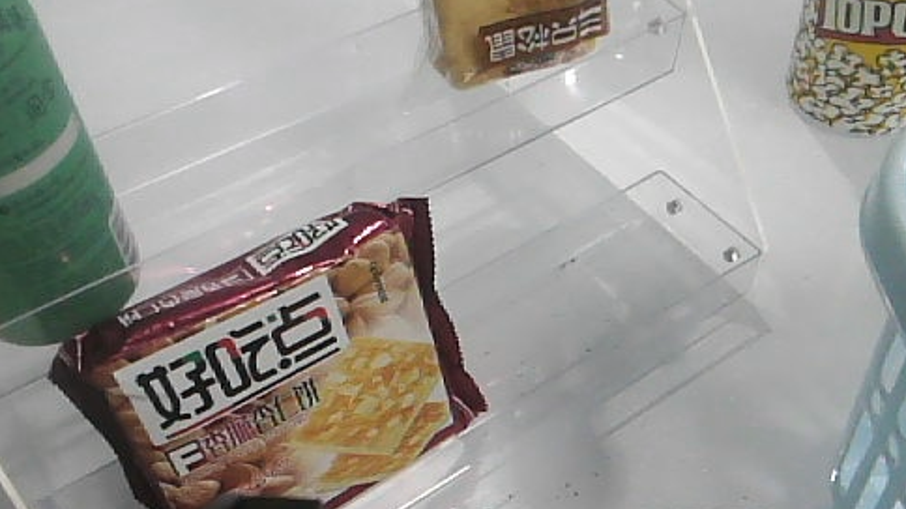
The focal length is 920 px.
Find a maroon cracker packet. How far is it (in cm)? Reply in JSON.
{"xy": [272, 388], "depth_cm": 34.2}
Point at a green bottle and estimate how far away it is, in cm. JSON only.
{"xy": [0, 135], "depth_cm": 27.4}
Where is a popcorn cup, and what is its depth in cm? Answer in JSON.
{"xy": [890, 32], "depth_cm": 51.0}
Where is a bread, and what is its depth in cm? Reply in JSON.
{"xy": [506, 12], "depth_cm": 39.5}
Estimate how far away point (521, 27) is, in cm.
40.0
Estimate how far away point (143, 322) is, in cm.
31.6
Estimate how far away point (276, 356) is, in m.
0.337
